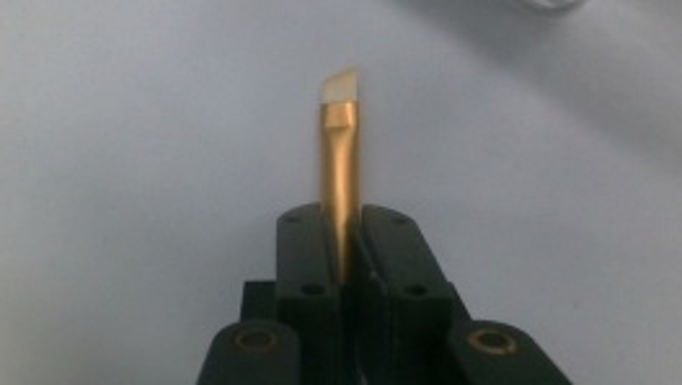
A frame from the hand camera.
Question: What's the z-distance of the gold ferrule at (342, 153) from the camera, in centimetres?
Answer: 10.8 cm

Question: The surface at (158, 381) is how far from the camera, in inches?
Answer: 4.1 in

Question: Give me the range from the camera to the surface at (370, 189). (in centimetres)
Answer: 10.4 cm

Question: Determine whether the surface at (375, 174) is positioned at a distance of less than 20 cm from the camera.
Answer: Yes

